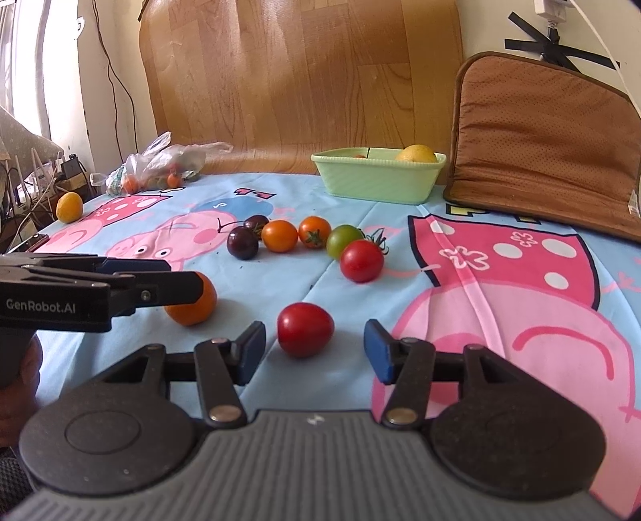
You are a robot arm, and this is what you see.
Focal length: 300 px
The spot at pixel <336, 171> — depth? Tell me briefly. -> About 36.0 cm.
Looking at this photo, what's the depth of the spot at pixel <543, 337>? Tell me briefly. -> Estimated at 13.6 cm.
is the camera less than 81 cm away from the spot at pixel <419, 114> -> yes
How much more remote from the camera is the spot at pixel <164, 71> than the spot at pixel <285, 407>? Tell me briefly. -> 45.4 cm more distance.
